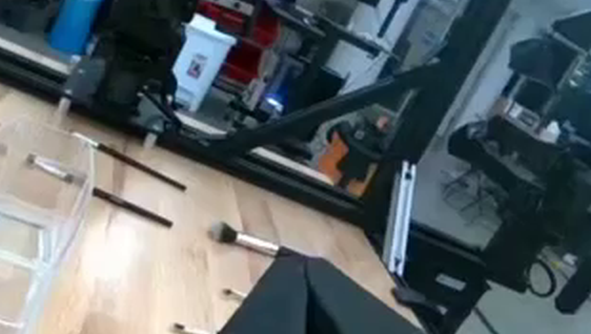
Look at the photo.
Q: Depth difference? pixel (39,163) vs. pixel (109,323). Reply in plain English.
A: By about 13.6cm.
Q: Pixel (65,187) closer than 20cm to the lens? Yes or no?
A: no
Q: Please compare pixel (172,319) and pixel (386,31) and say which is nearer to the camera. Reply in plain English.
A: Pixel (172,319), I think.
Q: pixel (281,58) vs pixel (546,210), which is further away
Reply in plain English.
A: Looks like pixel (281,58).
Q: Calculate the distance from pixel (546,210) to pixel (65,187). Reply in plain English.
A: 65.6cm
